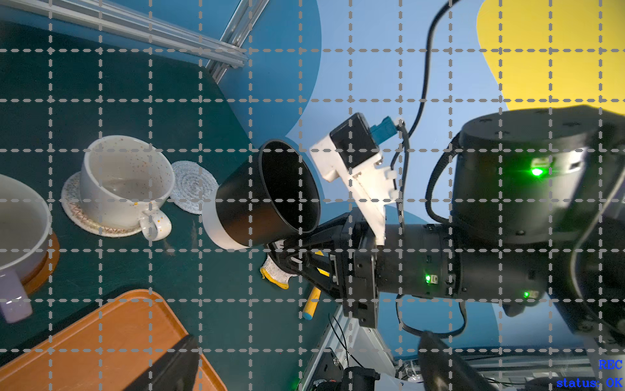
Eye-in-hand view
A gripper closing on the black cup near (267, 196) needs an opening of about 3 inches.
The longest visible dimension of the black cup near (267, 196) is 5 inches.
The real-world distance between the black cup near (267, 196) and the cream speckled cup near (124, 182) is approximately 12 inches.
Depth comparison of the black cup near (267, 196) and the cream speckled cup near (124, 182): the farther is the cream speckled cup.
